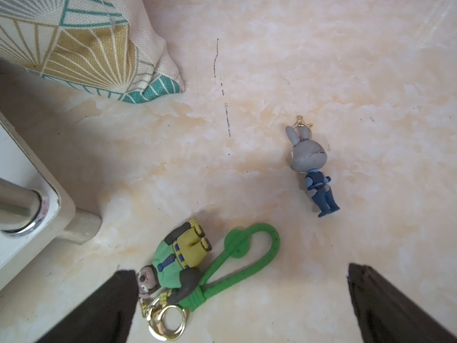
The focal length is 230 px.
how much further forward from the jaw tips to the grey rabbit charm
Tell me briefly.
That'd be 12.5cm.
Suppose you drive the end effector forward by 4.2cm. Would you still come up short of the green figure keychain? Write 1 for yes and 0 for no.
1
left/right distance from the fingertips to the green figure keychain
Tell me briefly.
Close to 5.4cm to the left.
Lateral offset direction of the grey rabbit charm relative to the TCP: left or right? Tell me briefly.
The answer is right.
